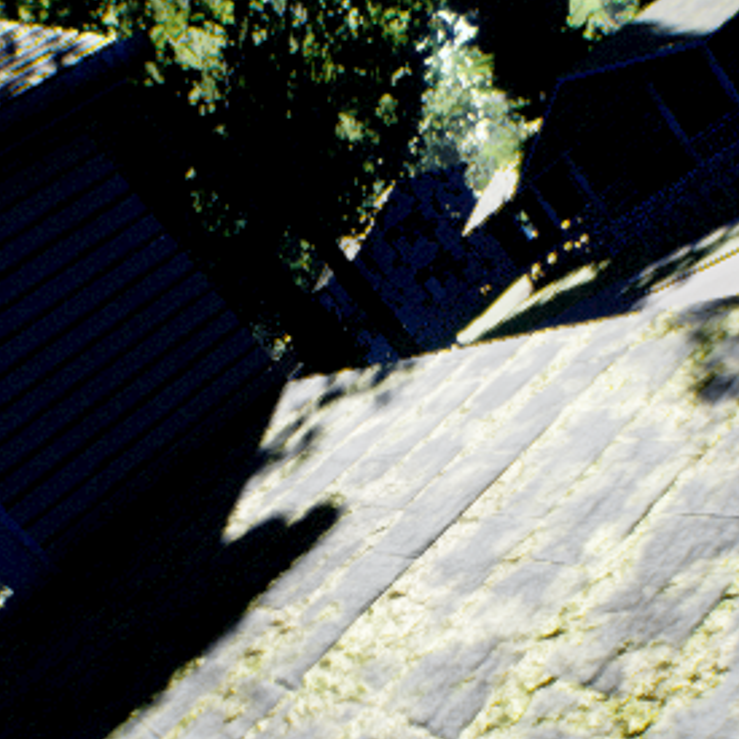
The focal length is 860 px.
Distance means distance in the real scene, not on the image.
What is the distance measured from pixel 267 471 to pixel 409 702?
8.91ft

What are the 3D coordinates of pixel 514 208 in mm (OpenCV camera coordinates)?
(7772, -8113, 47894)

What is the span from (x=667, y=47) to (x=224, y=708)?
31.8 m

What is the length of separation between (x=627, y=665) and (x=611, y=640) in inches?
4.0

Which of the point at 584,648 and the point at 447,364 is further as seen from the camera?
the point at 447,364

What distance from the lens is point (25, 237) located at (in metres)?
5.98

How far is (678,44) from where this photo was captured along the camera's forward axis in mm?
30116

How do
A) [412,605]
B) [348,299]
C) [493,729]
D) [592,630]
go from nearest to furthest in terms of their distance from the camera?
[493,729] < [592,630] < [412,605] < [348,299]

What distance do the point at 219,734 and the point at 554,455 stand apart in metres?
1.40

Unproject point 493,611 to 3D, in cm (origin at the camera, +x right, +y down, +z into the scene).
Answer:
(33, 65, 222)

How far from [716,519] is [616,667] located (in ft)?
1.61

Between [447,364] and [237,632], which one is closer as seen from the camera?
[237,632]

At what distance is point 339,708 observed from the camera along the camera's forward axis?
2221mm

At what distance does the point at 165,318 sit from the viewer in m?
6.20

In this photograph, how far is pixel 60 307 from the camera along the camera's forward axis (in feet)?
19.5

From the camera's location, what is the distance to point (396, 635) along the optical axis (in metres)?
2.39

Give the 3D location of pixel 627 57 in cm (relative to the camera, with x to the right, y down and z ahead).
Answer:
(890, -1032, 3180)

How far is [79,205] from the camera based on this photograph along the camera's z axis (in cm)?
618

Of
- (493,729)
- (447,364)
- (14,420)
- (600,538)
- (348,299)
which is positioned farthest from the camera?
(348,299)

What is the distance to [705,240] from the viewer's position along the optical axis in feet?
83.4

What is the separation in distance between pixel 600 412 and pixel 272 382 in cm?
375

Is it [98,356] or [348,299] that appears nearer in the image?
[98,356]

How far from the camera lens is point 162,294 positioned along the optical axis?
245 inches
